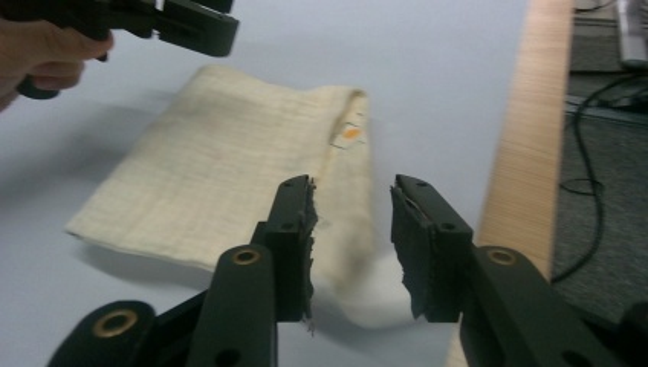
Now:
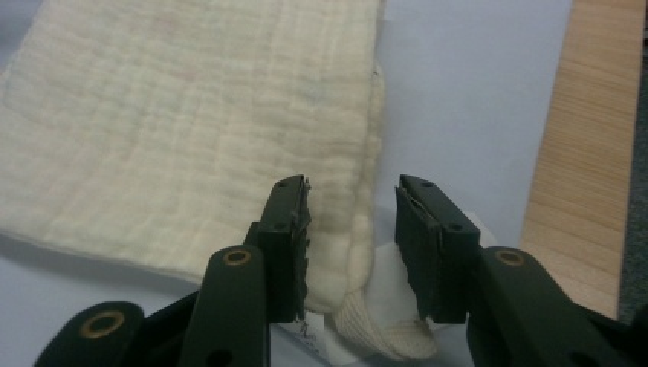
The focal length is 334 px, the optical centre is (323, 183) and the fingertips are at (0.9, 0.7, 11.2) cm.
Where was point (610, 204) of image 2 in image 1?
[540, 242]
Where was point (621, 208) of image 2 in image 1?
[547, 245]
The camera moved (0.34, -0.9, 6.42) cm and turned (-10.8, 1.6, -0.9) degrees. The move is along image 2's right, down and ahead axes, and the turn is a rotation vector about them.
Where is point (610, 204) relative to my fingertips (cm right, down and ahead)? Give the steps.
Match in image 1: (540, 242)
Lens distortion: small
With the camera's turn undone = (540, 242) rotated by (10.8, -1.6, 0.9) degrees = (523, 181)
Disparity in x = 523 - 610 = -87 px
Pixels from centre = 523 - 323 = 200 px
Depth = (focal length · move right - pixels from centre · move ahead) / disparity = (334 · 0.34 - 200 · 6.42) / (-87) = (113.56 - 1284) / (-87) = -1170.44 / (-87) = 13.5 cm
Right of the camera ≈ 11.8 cm
Down from the camera ≈ 0.9 cm
From the fingertips = (right, down, depth) - fingertips = (11.8, 0.9, 13.5) - (0.9, 0.7, 11.2) = (10.9, 0.2, 2.3) cm
Between the fingers? no
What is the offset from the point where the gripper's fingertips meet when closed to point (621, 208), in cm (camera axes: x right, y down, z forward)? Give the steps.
Match in image 1: (547, 245)
Lens distortion: small
With the camera's turn undone = (547, 245) rotated by (10.8, -1.6, 0.9) degrees = (529, 184)
Disparity in x = 529 - 621 = -92 px
Pixels from centre = 529 - 323 = 206 px
Depth = (focal length · move right - pixels from centre · move ahead) / disparity = (334 · 0.34 - 206 · 6.42) / (-92) = (113.56 - 1322.52) / (-92) = -1208.96 / (-92) = 13.1 cm
Right of the camera = (x - centre x) · depth / focal length = (621 - 323) · 13.1 / 334 = 11.7 cm
Down from the camera = (y - centre y) · depth / focal length = (208 - 183) · 13.1 / 334 = 1.0 cm
From the fingertips = (right, down, depth) - fingertips = (11.7, 1.0, 13.1) - (0.9, 0.7, 11.2) = (10.8, 0.3, 1.9) cm
Between the fingers? no
